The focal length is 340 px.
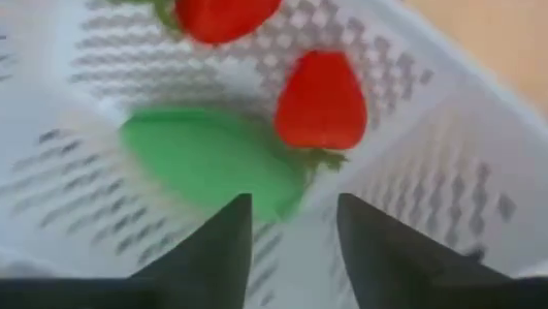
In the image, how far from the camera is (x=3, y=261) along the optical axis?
0.410ft

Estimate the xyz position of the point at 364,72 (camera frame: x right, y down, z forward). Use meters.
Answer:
(0.041, -0.037, 0.152)

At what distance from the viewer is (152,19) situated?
14.5 centimetres

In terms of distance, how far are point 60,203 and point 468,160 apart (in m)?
0.17

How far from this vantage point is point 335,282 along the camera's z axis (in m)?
0.18

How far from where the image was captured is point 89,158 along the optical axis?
0.17 metres

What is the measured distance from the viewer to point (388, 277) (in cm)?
7.2

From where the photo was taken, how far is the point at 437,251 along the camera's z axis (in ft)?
0.22

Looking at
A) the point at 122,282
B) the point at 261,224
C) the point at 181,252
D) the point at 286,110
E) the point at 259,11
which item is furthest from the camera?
the point at 261,224

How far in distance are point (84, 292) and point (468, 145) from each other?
0.471 feet

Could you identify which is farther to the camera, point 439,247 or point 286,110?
point 286,110

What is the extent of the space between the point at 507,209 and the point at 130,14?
167mm

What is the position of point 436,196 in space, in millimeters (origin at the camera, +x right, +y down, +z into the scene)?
(70, 18, 144)

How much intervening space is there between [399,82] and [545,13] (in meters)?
0.06

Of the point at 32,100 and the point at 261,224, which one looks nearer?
the point at 32,100

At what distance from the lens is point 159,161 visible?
0.15 meters

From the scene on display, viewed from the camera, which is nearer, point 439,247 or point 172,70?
point 439,247

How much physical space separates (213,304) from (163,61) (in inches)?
5.12

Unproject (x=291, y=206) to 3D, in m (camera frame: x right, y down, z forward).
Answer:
(0.009, 0.025, 0.165)

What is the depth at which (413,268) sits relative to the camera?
0.06 m

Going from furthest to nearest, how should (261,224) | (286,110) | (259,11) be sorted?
(261,224)
(286,110)
(259,11)

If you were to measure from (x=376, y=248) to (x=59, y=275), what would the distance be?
4.95 inches

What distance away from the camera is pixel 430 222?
0.470 feet
